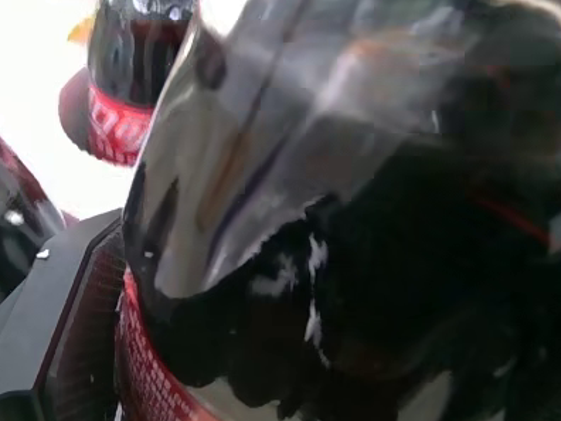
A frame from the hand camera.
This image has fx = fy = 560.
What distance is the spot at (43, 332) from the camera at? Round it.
Its depth is about 6 centimetres.
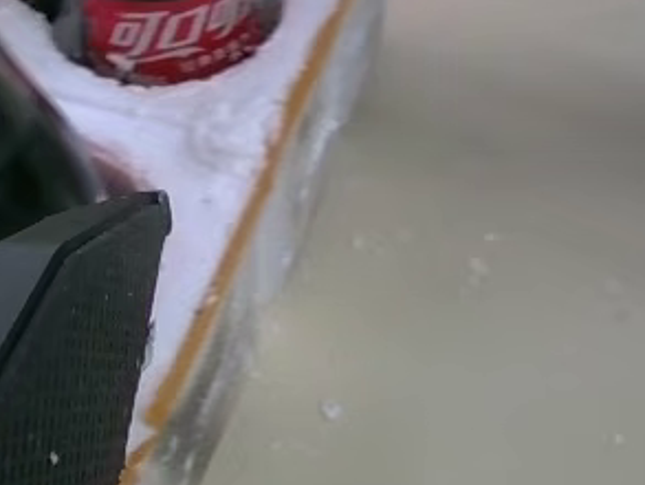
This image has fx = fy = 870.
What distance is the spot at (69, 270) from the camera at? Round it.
Its depth is about 8 centimetres.
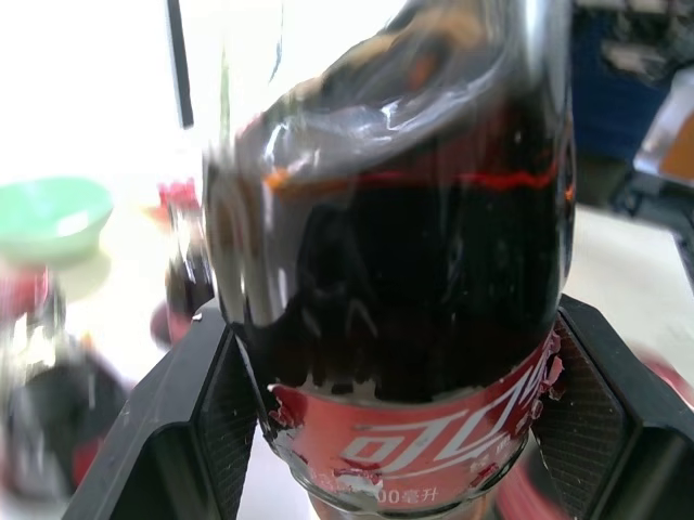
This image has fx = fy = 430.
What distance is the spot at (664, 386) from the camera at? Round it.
Its depth is about 6 centimetres.
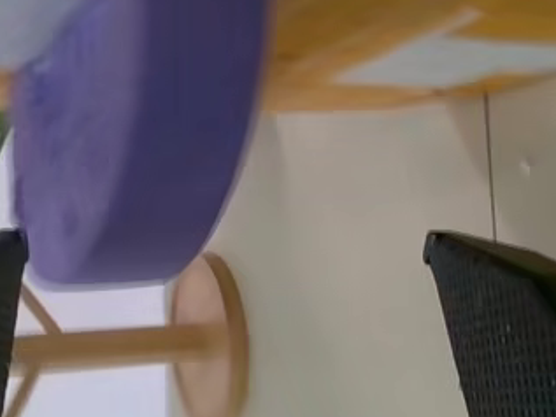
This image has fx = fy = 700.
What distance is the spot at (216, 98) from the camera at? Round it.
Its depth is about 8 centimetres.
